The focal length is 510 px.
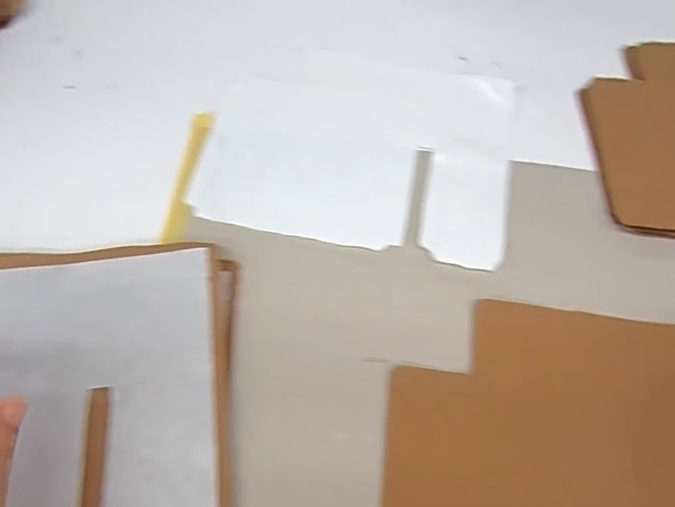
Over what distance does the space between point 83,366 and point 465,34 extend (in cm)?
42.2

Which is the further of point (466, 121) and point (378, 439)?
point (466, 121)

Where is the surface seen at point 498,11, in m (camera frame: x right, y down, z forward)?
(0.156, -0.234, 0.500)

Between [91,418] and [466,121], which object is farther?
[466,121]

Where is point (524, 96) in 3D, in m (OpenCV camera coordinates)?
(0.160, -0.134, 0.439)

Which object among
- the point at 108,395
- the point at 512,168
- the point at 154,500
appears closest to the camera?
the point at 154,500

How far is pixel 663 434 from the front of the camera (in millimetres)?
328

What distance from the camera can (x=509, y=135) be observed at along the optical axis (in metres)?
0.414

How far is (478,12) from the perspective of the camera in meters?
0.495

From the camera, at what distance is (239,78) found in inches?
16.94

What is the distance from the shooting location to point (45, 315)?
1.071 ft

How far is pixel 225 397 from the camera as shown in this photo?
312 mm

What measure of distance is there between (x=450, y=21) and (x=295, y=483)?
1.377 feet

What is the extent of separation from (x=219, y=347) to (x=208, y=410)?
39mm

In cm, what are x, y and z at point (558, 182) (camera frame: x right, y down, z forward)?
(17.2, -5.5, 40.1)

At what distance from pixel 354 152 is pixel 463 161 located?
0.086 metres

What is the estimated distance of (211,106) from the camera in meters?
0.416

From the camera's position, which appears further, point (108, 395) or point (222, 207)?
point (222, 207)

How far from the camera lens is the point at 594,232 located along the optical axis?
1.269 ft

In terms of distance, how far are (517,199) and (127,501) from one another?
1.070 ft

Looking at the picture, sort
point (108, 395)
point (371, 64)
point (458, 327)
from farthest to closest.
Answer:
point (371, 64) > point (458, 327) > point (108, 395)

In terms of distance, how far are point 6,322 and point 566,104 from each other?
455 mm

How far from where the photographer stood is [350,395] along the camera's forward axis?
0.327 m
